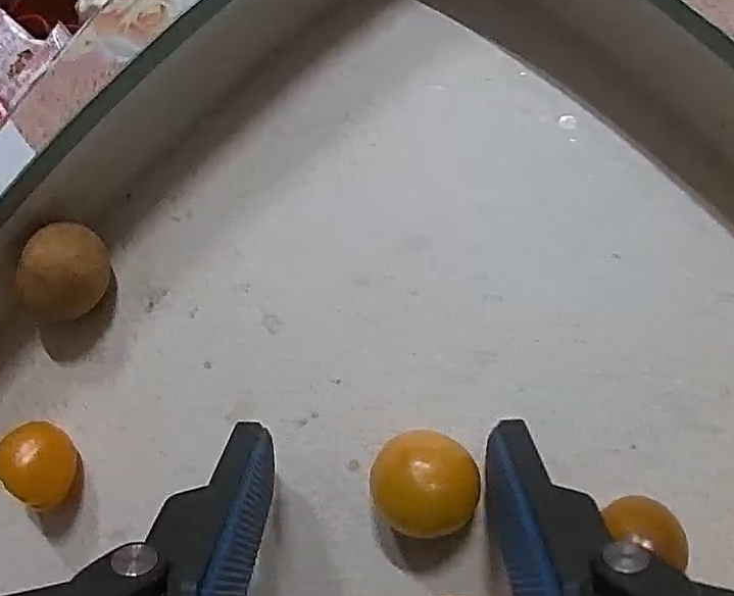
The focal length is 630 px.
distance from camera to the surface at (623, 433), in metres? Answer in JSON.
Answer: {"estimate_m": 0.125}
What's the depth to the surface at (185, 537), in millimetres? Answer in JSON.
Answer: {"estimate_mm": 84}
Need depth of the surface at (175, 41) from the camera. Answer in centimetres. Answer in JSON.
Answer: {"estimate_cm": 13.6}
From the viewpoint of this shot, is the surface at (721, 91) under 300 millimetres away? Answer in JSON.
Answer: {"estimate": true}
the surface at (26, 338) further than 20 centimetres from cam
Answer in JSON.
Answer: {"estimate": false}
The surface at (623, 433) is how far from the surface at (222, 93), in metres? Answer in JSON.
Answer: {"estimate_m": 0.130}
